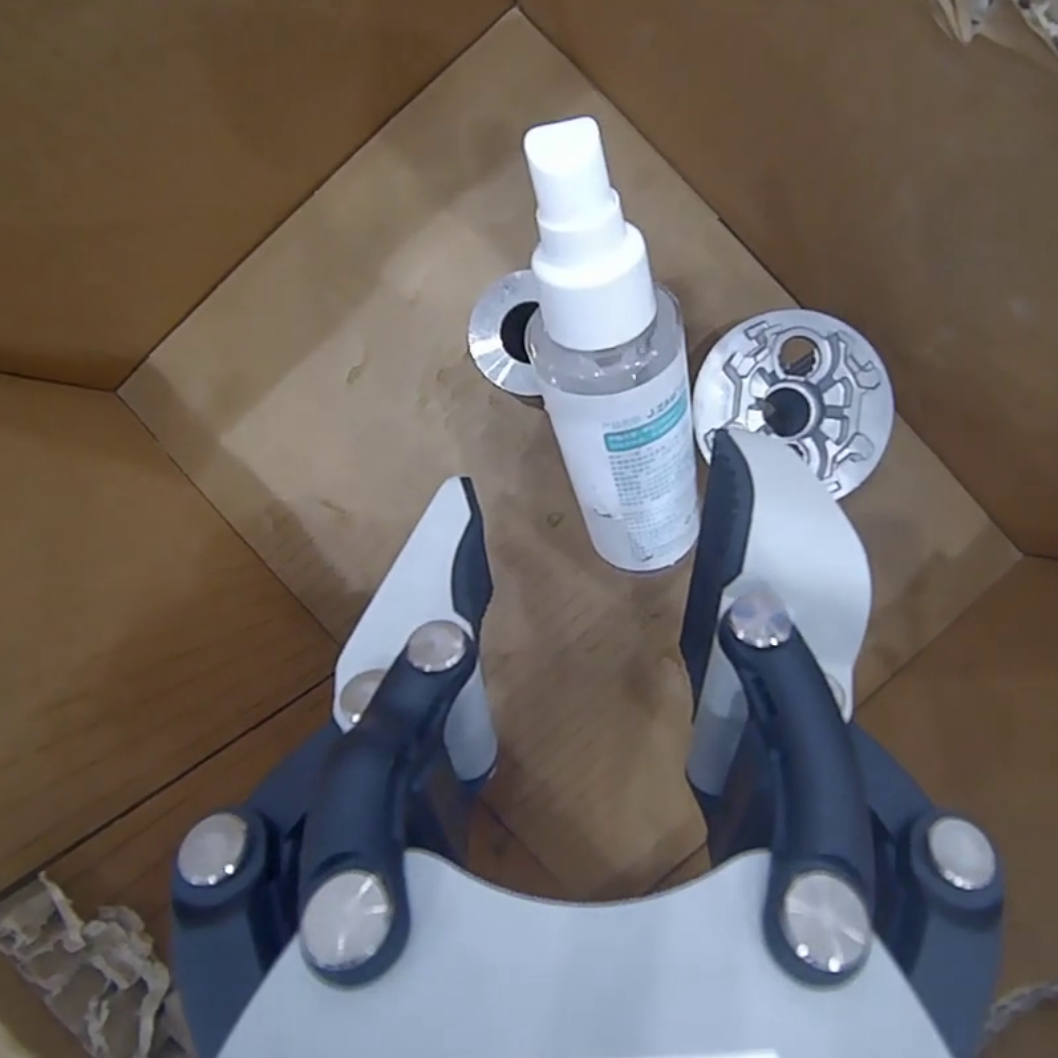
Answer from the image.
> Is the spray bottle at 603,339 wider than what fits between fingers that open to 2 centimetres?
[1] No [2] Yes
2
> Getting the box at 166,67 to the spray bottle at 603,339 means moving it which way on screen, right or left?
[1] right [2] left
1
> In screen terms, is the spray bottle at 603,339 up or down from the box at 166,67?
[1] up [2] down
2
